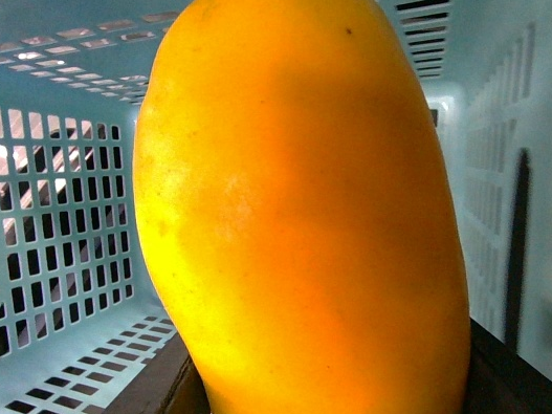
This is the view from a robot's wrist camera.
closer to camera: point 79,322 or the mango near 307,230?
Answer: mango near 307,230
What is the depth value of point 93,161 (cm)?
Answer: 36.3
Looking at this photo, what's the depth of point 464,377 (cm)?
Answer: 7.6
